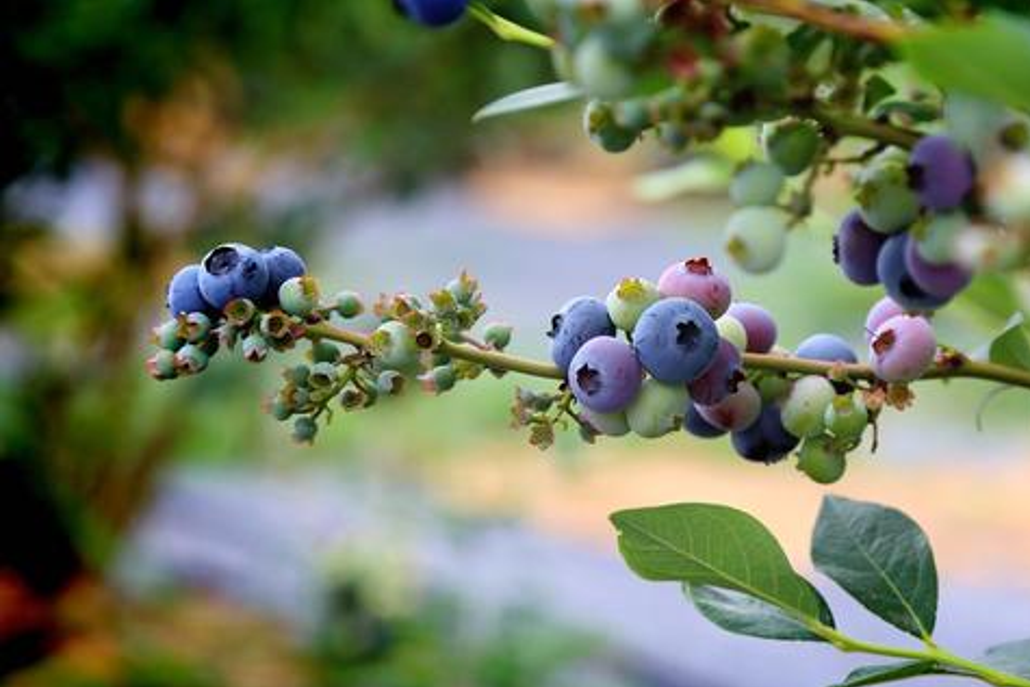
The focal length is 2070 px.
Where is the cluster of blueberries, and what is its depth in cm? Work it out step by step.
Pixel: (712, 367)
Edge pixels: (551, 345), (924, 371)
Apparent span = sqrt((924 - 551)^2 + (371 - 345)^2) = 374 px
Actual span: about 6.7 cm
Depth = focal length * actual span / apparent span = 2070 * 6.7 / 374 = 37.1 cm
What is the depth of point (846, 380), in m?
0.381
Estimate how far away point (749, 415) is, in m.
0.382
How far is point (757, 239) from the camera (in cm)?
32.9
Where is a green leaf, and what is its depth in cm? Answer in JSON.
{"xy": [1011, 68], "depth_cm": 27.8}
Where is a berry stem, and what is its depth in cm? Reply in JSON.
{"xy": [948, 367], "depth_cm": 39.3}
